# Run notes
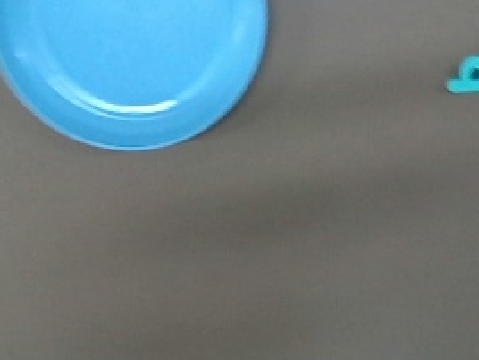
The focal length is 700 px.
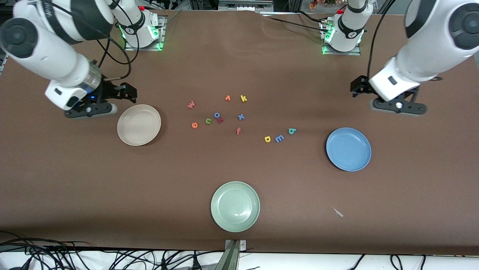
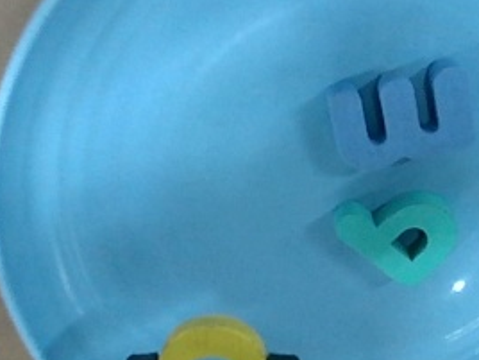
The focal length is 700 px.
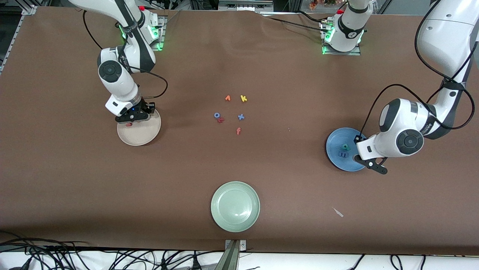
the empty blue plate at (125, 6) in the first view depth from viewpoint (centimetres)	49.3
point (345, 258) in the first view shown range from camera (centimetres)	55.9
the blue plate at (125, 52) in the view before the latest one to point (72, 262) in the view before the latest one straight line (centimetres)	6.1
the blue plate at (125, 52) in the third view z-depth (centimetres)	17.5
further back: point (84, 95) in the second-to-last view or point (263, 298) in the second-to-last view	point (263, 298) in the second-to-last view
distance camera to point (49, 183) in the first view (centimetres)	54.8
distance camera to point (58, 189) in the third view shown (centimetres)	18.6
